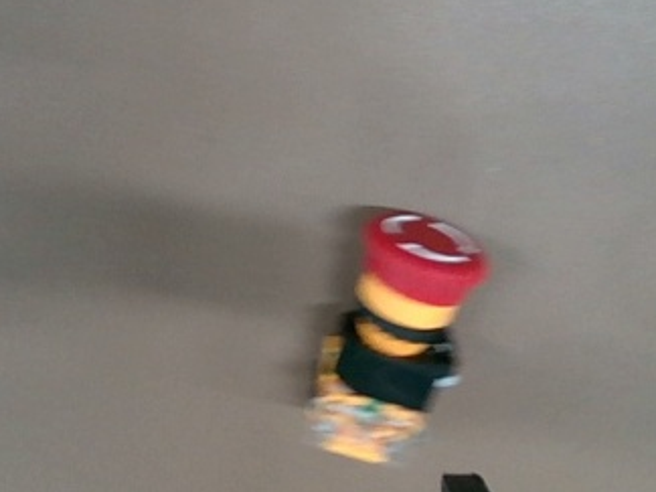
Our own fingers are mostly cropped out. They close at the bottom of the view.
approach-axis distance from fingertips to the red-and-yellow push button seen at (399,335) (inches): 3.0
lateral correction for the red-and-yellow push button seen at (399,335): right
